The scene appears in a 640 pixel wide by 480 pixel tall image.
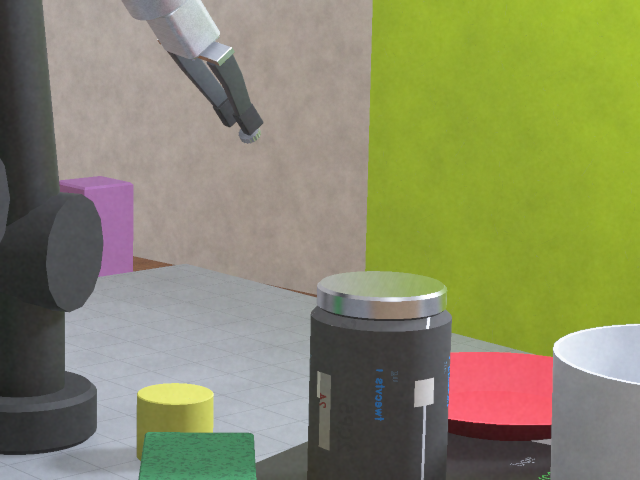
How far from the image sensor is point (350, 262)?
4.754 meters

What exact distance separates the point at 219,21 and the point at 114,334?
11.336 ft

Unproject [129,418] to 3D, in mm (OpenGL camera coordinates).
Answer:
(-138, -129, -1319)

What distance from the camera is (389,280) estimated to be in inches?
45.60

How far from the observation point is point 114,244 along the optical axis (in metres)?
3.251

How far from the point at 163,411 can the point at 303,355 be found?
32.1 centimetres

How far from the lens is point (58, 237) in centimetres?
121.1

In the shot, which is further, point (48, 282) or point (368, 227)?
point (368, 227)

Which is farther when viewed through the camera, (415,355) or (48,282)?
(48,282)

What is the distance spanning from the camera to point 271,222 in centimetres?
492.1

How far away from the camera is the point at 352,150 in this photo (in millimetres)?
4701

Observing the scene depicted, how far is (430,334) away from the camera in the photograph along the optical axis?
1.119m

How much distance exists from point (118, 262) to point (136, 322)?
166.6 centimetres

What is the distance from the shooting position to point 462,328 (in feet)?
6.432

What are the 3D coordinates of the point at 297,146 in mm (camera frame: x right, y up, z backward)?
(-59, 247, -4824)

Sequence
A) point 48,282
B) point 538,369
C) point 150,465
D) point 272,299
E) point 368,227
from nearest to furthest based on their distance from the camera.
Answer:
point 150,465 → point 48,282 → point 538,369 → point 272,299 → point 368,227

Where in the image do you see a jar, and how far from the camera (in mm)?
(379, 378), 1113 mm

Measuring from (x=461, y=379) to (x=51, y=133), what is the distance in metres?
0.388
